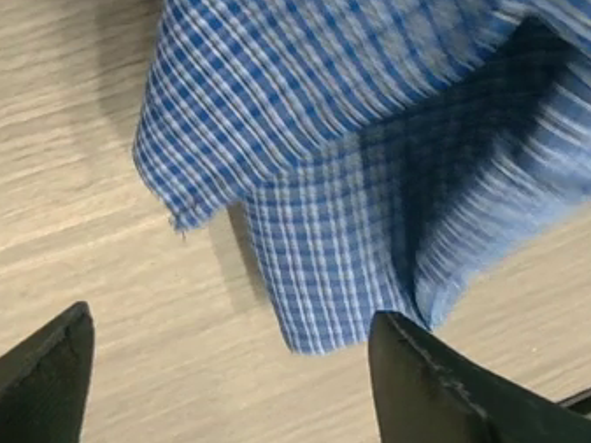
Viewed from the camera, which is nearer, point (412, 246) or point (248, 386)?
point (412, 246)

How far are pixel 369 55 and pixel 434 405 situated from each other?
10.6 centimetres

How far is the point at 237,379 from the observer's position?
1.081 ft

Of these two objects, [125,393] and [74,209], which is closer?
[74,209]

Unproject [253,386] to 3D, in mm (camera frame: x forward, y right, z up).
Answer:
(336, -21, -81)

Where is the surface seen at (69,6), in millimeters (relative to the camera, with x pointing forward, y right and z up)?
(220, -74, 70)

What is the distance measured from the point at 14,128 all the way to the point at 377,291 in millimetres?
144

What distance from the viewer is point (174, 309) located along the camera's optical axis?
29.5 cm

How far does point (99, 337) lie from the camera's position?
28.7 centimetres

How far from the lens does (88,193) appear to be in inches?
10.00

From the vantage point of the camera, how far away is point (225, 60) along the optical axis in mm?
190

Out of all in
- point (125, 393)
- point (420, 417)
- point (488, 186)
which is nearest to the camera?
point (420, 417)

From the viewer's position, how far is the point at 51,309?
0.272 meters

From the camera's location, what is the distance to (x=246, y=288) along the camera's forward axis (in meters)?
0.305

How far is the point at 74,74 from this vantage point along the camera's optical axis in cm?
23.1

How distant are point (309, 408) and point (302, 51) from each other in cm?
22.6

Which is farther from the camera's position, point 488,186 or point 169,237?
point 169,237

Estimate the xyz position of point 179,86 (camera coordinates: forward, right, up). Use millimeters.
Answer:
(198, -34, 39)

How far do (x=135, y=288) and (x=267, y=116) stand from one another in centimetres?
11.8

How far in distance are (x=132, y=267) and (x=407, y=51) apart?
150 millimetres

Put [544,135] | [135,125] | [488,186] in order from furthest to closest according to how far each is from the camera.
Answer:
[135,125], [488,186], [544,135]

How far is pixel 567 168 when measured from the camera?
0.182m

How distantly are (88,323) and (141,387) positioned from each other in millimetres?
175
